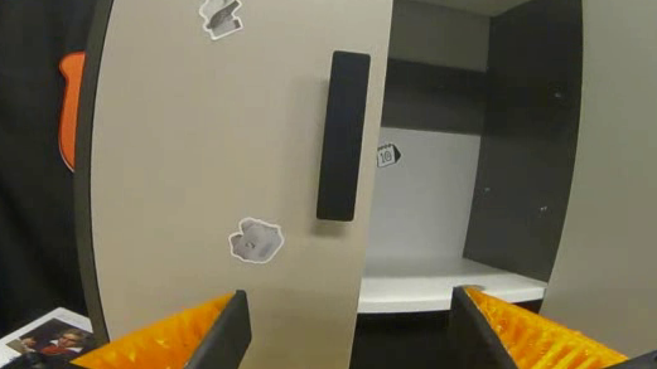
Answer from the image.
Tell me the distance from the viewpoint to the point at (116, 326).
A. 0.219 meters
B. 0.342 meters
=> B.
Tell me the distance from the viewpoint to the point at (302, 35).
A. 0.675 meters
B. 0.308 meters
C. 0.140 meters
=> B.
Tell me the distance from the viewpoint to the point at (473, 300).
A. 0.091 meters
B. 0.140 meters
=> B.
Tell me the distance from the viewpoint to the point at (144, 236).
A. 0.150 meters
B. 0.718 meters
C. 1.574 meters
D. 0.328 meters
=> D.
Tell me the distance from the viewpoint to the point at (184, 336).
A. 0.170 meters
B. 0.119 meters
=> B.
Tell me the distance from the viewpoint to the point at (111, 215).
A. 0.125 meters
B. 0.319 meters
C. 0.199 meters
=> B.
